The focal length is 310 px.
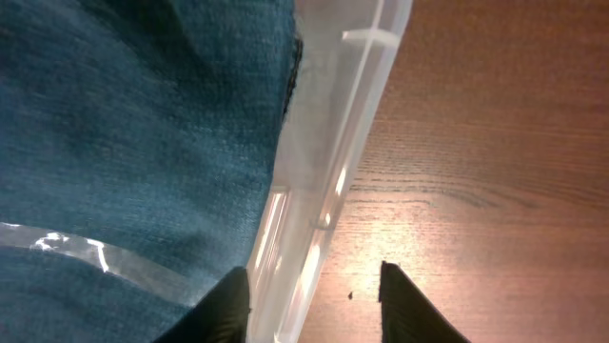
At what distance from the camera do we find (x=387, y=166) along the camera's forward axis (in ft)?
0.799

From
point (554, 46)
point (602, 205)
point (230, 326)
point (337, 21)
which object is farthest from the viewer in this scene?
point (602, 205)

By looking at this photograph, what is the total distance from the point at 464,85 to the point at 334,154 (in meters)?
0.109

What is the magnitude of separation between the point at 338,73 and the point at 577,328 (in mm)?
379

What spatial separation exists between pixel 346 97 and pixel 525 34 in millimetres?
135

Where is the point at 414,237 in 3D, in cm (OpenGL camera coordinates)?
(9.8, -5.9, -26.9)

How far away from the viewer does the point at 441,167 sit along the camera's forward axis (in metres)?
0.248

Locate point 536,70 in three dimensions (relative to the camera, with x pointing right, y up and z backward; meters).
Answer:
(0.175, 0.074, -0.228)

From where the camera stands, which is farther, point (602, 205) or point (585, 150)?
point (602, 205)

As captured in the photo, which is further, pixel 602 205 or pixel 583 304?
pixel 583 304

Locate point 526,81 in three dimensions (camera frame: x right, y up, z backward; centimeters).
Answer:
(16.9, 6.7, -23.0)

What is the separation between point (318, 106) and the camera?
0.719 feet

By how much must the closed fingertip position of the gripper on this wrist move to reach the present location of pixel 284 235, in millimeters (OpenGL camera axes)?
(-13, -18, -156)

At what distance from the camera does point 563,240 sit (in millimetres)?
287

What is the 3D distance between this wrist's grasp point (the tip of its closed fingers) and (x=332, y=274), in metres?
0.191

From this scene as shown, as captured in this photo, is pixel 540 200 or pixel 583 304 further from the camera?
pixel 583 304

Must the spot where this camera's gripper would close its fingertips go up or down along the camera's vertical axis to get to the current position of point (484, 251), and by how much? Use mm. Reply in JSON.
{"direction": "down", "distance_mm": 39}

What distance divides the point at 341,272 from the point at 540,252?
192 mm

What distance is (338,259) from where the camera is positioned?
0.884 ft

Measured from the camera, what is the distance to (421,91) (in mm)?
225

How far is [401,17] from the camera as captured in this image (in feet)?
0.675

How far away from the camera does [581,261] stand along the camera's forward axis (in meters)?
0.298

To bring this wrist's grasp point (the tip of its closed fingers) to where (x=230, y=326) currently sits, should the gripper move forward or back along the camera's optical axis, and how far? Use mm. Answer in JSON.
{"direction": "back", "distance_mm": 21}

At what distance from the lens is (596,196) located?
273 millimetres

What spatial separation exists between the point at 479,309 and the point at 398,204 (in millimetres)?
157

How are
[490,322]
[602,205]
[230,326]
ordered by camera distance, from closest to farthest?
[230,326] → [602,205] → [490,322]

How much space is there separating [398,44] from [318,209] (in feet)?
0.441
